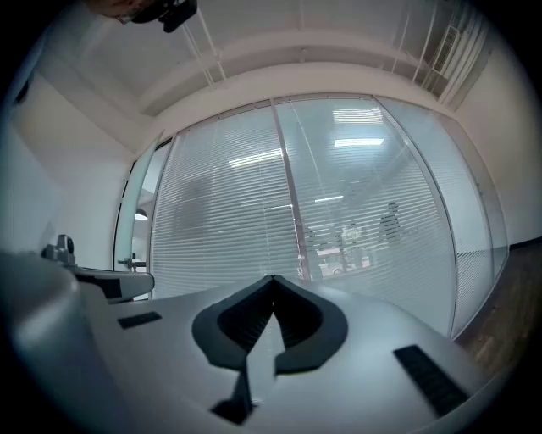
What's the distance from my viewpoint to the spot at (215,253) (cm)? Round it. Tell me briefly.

From where the picture was taken, the spot at (215,253) is about 68 cm away.

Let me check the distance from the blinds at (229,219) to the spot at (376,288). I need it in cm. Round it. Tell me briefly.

From the blinds at (229,219) to the spot at (376,288) it is 88 cm.

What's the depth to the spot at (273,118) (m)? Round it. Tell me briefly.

From the viewpoint of this photo, the spot at (273,118) is 0.91 m away.

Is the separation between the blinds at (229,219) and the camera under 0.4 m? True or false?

false

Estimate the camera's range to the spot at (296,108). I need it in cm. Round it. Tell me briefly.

In this image, the depth of the spot at (296,108) is roughly 92 cm.

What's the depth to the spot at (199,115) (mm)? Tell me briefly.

Relative to the camera, the spot at (199,115) sits at a depth of 1112 mm.

